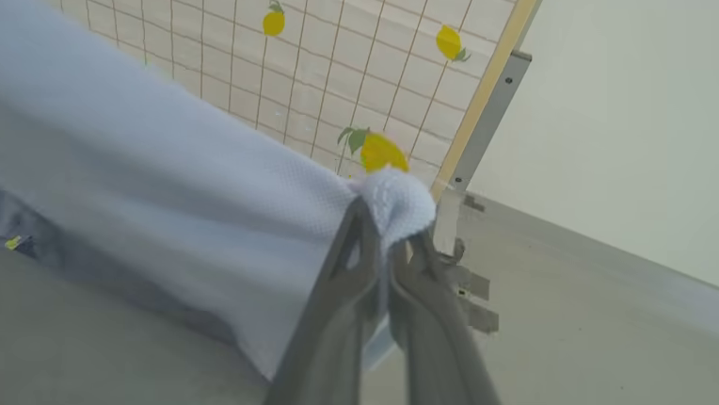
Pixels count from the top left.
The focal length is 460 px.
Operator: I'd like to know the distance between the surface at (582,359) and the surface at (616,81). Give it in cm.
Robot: Straight line: 46.8 cm.
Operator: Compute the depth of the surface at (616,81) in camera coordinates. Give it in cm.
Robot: 70.2 cm or so.
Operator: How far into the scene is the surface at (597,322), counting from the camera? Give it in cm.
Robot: 87.3 cm from the camera.
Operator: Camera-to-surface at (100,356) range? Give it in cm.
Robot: Approximately 27.1 cm.
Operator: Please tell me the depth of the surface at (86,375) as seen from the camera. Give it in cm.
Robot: Roughly 25.9 cm.
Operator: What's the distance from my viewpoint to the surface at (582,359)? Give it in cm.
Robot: Somewhere near 80.8 cm.
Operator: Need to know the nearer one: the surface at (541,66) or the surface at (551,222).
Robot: The surface at (541,66) is in front.
